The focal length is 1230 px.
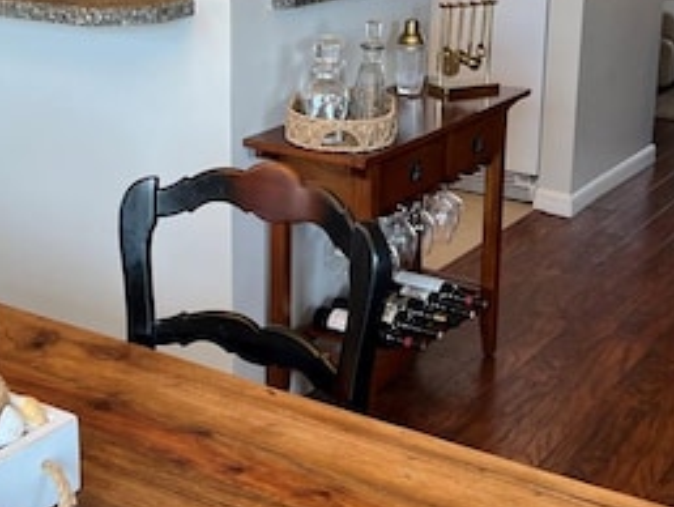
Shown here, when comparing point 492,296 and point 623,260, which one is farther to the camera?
point 623,260

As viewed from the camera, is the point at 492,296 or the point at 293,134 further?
the point at 492,296

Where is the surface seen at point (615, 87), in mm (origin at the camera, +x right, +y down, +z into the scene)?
(1084, -659, 4987)

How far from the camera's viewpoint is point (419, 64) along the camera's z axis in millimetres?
3216

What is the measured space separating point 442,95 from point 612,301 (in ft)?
3.62

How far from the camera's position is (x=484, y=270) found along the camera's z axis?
3.48 meters

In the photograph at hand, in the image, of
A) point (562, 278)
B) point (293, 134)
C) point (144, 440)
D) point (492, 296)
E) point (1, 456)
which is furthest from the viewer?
point (562, 278)

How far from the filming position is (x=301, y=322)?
3.16 meters

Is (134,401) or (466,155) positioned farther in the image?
(466,155)

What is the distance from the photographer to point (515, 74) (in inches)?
187

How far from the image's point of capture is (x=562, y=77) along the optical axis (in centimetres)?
461

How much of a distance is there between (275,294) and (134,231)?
4.07 ft

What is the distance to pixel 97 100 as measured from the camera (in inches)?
116

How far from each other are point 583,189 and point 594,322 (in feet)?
3.73

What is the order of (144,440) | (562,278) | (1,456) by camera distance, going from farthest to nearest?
(562,278) → (144,440) → (1,456)

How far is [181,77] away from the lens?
2801mm

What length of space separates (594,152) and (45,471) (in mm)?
3976

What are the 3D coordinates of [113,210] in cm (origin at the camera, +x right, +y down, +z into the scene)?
(-55, -11, 303)

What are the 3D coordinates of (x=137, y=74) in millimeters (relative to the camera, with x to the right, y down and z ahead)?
(-470, -421, 2857)

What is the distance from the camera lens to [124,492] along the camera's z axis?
1.29 metres

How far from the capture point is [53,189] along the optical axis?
3110mm

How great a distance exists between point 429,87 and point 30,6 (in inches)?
43.7

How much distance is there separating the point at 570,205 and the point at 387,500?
11.8ft
